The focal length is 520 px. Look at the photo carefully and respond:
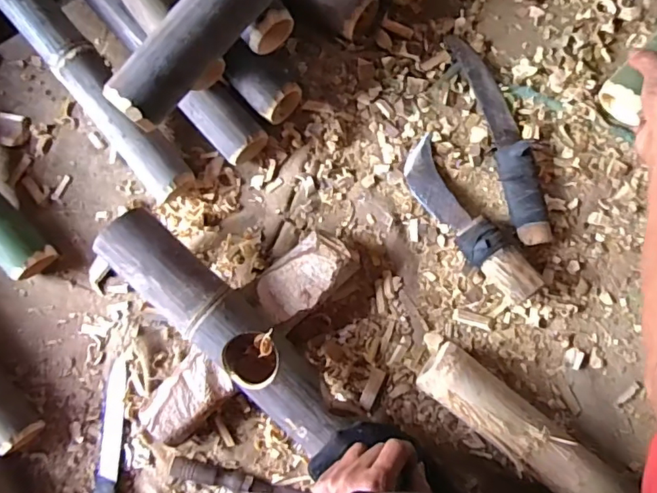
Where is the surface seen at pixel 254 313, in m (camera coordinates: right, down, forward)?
(-0.085, 0.077, 0.599)

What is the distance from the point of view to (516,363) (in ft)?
2.121

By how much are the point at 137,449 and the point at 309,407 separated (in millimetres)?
274

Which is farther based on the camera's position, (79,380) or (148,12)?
(79,380)

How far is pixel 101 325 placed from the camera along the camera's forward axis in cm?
71.6

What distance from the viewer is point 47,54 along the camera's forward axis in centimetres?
66.6

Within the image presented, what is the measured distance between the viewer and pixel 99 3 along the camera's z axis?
2.286 ft

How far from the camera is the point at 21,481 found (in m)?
0.680

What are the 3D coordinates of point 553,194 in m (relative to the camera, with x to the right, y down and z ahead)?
(0.281, -0.065, 0.656)

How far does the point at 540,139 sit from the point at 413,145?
0.518 feet

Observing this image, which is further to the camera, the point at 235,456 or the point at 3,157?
the point at 3,157

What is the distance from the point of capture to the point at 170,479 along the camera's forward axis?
67.4cm

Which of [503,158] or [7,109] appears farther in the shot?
[7,109]

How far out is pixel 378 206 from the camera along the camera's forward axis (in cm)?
68.5

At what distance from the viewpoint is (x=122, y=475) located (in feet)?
2.235

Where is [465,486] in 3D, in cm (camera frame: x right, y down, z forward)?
(16.7, 29.2, 63.1)

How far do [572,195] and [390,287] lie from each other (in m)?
0.253

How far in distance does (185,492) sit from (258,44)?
0.574m

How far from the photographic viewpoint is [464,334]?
0.656 metres

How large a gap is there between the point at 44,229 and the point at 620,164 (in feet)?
2.539

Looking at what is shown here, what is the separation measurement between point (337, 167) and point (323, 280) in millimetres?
159
